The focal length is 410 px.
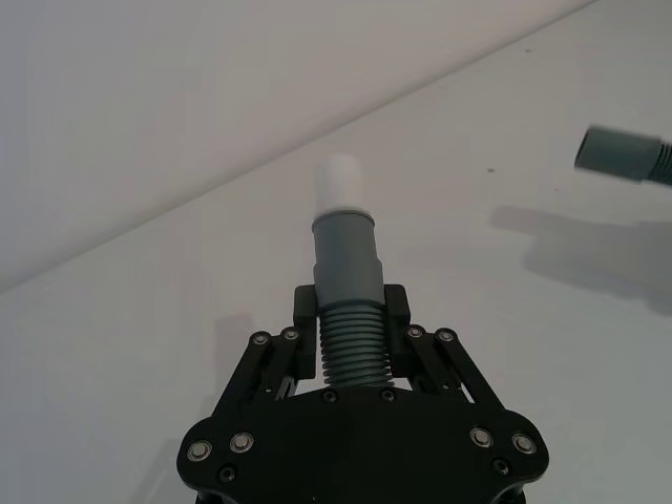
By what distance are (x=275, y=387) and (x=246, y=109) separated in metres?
0.297

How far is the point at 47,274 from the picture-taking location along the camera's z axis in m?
0.282

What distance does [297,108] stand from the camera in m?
0.389

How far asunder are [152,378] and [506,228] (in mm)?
242

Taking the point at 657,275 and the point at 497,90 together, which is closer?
the point at 657,275

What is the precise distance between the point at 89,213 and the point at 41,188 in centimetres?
3.8

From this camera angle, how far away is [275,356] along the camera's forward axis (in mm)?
131

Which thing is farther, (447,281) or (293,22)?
(293,22)

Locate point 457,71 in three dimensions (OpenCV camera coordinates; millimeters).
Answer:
(143, -212, 480)

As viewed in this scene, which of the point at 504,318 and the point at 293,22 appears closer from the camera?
the point at 504,318

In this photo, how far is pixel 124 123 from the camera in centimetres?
30.5

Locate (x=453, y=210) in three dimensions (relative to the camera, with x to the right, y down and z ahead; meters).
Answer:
(0.087, -0.032, 0.304)

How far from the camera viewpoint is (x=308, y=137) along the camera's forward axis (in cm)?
41.0

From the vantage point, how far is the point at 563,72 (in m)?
0.461

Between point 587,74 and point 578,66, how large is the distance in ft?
0.066

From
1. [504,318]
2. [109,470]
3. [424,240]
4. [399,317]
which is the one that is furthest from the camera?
[424,240]

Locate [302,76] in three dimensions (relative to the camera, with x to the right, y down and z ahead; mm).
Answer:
(-29, -161, 373)

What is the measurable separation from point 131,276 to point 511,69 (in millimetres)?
457

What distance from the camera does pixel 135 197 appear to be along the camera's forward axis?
33.9 cm

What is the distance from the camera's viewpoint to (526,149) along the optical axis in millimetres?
357

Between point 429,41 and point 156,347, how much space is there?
0.408 m

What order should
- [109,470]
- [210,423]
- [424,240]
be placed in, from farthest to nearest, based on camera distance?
[424,240], [109,470], [210,423]

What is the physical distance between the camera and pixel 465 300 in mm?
245
